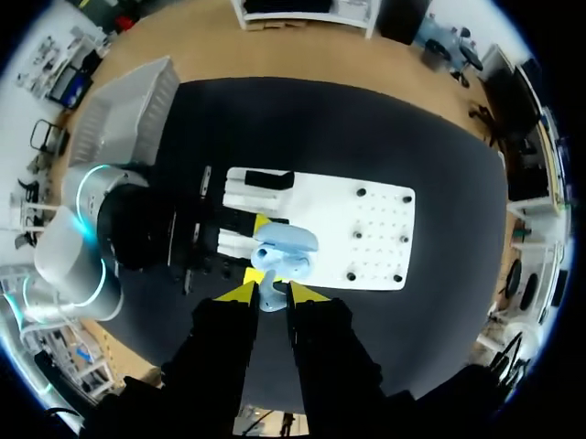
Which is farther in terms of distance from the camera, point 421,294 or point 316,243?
point 421,294

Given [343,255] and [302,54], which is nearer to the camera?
[343,255]

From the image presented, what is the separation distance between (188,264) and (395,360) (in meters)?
0.399

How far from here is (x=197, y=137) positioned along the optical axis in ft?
0.984

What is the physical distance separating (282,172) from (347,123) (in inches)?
5.41

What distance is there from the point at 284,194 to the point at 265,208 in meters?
0.033

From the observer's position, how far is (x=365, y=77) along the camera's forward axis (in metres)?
1.037

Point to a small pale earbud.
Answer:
(268,296)

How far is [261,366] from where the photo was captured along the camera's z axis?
0.268 meters

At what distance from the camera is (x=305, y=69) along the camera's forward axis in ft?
3.555

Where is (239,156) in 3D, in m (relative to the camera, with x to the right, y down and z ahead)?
(-0.064, -0.089, 0.290)

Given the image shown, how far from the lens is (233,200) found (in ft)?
0.914

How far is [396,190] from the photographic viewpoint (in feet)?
0.850

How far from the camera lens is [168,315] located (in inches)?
11.20

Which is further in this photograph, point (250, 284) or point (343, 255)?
point (343, 255)

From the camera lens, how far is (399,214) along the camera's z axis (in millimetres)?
257

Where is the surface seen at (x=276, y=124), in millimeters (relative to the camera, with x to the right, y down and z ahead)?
(-7, -142, 288)

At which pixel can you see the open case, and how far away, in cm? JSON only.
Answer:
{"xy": [284, 244], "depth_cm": 14.4}

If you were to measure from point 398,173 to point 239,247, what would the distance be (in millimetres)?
274
